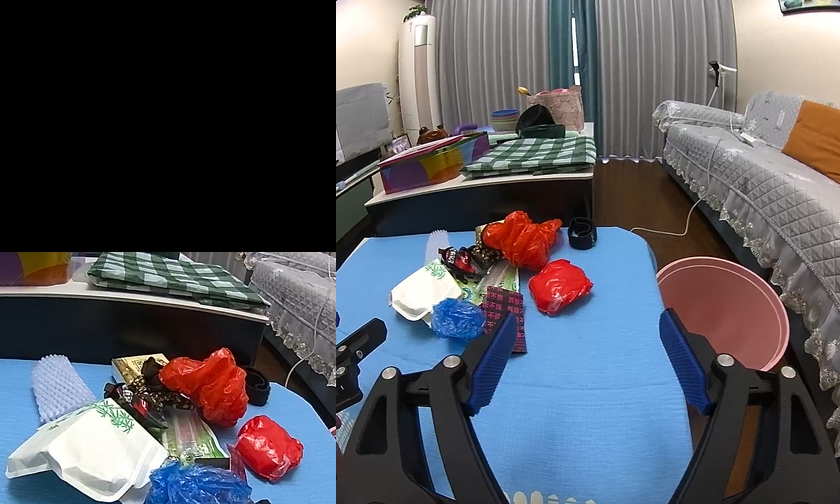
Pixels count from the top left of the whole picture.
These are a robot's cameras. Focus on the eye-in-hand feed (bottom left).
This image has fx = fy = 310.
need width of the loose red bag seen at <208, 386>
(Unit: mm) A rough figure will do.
83 millimeters

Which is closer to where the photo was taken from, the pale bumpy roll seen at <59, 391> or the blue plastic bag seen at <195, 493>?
the blue plastic bag

